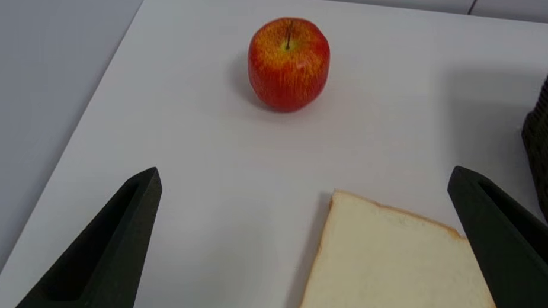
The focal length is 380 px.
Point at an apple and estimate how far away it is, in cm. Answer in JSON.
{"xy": [289, 53], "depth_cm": 32.9}
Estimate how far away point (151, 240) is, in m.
0.310
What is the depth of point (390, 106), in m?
0.389
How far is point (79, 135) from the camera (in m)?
0.363
